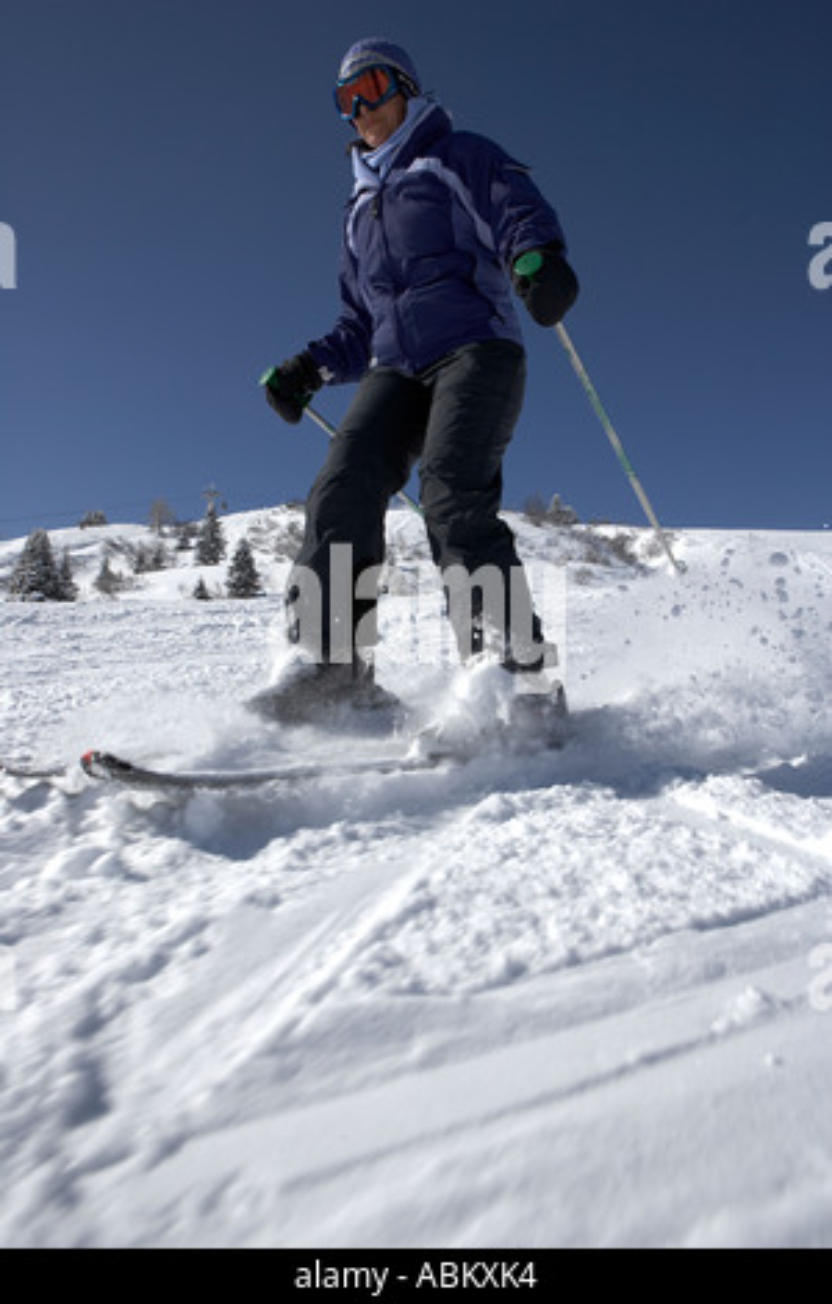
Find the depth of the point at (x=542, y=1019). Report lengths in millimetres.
About 915 millimetres from the camera.
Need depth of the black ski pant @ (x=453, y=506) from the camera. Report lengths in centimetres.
It's about 201.1 centimetres away.
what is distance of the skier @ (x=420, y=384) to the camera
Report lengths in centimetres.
Somewhere near 230.8 centimetres.
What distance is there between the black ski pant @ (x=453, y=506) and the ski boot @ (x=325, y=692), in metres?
Somewhere around 0.555 metres.
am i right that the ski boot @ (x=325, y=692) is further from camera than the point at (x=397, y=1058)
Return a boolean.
true
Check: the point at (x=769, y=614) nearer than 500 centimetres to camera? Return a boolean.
true
